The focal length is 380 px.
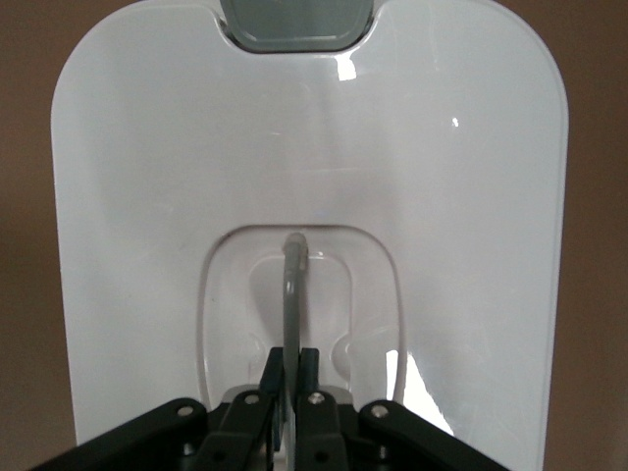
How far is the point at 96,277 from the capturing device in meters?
0.18

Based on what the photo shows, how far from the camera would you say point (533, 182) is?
157 mm

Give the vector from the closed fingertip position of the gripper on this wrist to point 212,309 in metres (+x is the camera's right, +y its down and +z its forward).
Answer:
(-0.038, -0.030, 0.013)

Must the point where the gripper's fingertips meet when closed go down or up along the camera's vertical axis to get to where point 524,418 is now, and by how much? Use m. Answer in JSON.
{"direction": "down", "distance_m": 0.020}

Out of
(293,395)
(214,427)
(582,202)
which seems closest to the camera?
(214,427)

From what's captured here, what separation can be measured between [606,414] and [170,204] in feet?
1.69

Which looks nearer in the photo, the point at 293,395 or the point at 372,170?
the point at 293,395

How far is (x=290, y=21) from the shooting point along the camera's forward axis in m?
0.15

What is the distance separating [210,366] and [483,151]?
156mm

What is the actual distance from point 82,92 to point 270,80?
8.4cm

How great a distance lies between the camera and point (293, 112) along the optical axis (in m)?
0.16

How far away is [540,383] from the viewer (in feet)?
0.56

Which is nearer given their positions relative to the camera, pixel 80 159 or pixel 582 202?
pixel 80 159

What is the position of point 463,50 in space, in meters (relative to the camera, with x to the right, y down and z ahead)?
(0.059, -0.076, 0.151)

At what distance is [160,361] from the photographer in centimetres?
18.0

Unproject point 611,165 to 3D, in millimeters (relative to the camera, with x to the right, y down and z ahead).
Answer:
(302, -76, 386)

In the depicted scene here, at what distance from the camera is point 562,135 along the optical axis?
0.15 m

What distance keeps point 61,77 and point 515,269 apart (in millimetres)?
215

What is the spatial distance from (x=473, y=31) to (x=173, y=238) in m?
0.15

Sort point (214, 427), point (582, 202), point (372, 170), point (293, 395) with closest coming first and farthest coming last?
point (214, 427) → point (293, 395) → point (372, 170) → point (582, 202)

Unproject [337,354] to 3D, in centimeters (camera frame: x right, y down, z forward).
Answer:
(0.9, 5.3, 17.5)

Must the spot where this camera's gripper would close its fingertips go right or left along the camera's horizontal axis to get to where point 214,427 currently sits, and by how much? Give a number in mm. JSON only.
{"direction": "left", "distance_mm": 20}

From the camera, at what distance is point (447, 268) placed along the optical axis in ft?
0.54

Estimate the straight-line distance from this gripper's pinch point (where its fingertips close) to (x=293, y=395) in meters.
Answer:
0.02

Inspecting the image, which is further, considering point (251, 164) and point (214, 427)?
point (251, 164)

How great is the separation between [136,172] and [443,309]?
0.15 metres

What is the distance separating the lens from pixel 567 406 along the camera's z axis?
1.405 feet
